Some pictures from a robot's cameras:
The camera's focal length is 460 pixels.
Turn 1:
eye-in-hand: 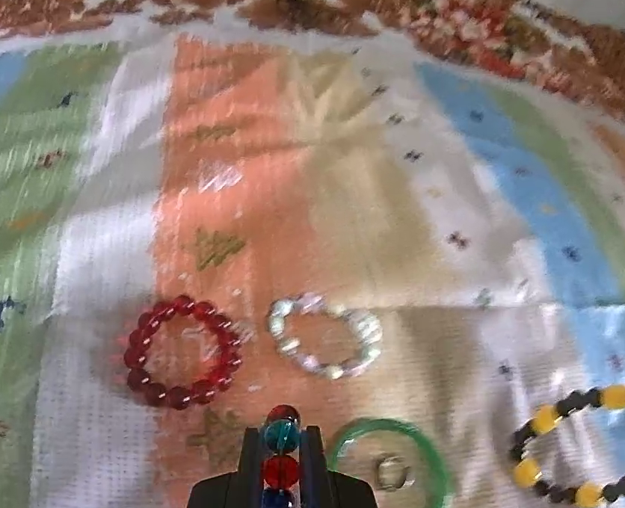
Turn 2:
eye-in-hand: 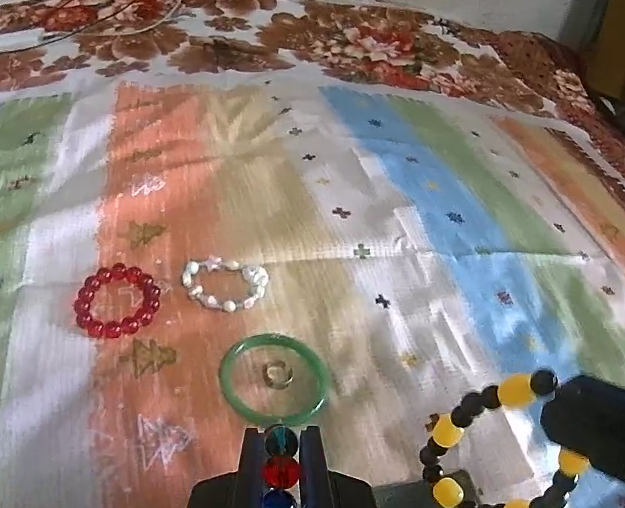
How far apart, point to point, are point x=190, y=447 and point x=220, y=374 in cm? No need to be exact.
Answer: approx. 6 cm
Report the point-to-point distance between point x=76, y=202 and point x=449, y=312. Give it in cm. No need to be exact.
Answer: approx. 37 cm
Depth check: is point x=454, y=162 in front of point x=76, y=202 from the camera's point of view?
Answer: nope
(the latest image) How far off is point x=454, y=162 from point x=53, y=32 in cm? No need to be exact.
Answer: approx. 77 cm
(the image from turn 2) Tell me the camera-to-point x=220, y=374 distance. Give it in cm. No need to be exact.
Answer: approx. 30 cm
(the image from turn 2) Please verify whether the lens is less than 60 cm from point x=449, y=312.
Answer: yep
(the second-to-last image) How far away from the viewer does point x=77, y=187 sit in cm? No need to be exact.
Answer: approx. 32 cm
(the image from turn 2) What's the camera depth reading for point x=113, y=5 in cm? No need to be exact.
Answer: approx. 81 cm
